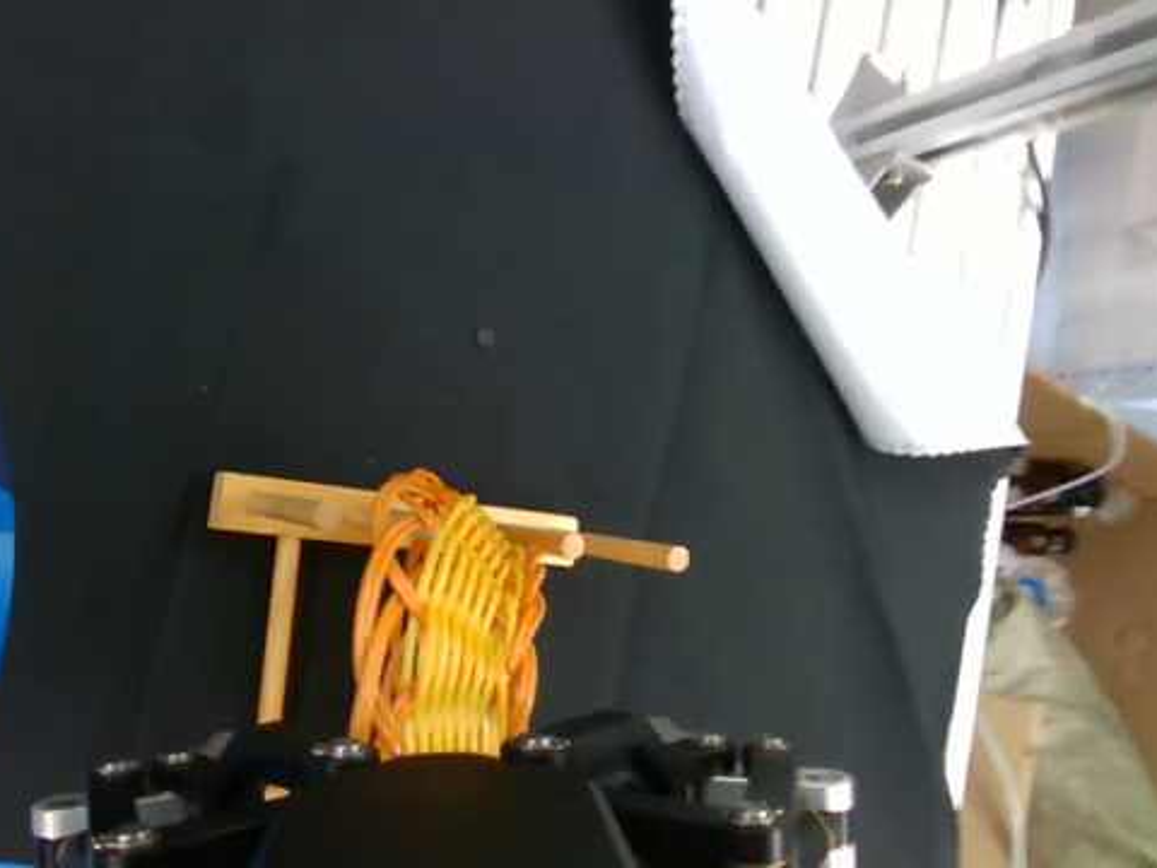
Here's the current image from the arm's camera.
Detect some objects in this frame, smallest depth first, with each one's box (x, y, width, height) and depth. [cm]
1. orange woven rope bundle: [350, 470, 195, 290]; 26.3 cm
2. wooden rack: [210, 473, 479, 250]; 39.5 cm
3. white foam sheet: [673, 0, 351, 456]; 50.9 cm

